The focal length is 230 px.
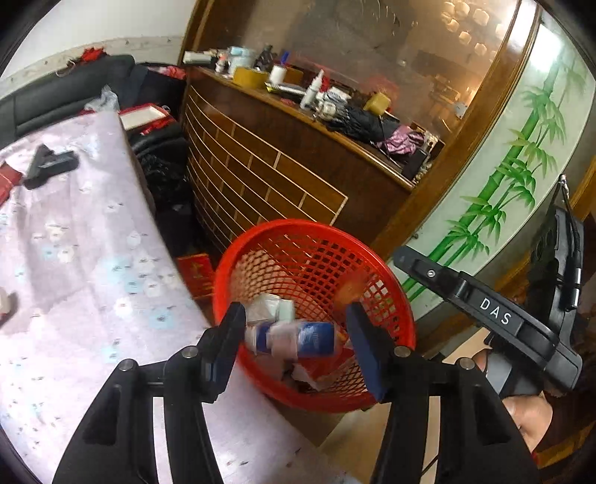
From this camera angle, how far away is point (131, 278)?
0.568 feet

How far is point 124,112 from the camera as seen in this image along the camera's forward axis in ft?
2.307

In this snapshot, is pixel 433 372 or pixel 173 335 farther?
pixel 173 335

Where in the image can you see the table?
[75,283]

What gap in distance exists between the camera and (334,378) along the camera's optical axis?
8.75 inches

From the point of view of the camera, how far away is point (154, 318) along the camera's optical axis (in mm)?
163

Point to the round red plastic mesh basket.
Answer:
(387, 298)

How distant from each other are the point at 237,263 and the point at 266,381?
106 millimetres

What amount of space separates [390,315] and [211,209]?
78.4 cm

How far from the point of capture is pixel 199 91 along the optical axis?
69.7cm

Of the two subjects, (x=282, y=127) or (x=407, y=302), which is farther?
(x=282, y=127)

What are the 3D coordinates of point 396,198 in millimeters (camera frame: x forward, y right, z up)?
(413, 195, 98)

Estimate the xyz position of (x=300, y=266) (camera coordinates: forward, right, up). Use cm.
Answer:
(30.1, 0.5, -2.5)

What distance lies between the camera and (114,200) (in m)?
0.220

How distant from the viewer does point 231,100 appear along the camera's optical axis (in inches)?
22.10

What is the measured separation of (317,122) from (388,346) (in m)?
0.465

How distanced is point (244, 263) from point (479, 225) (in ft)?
1.697

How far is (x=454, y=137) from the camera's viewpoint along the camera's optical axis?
287 mm

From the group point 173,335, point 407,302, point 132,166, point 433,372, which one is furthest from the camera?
point 132,166
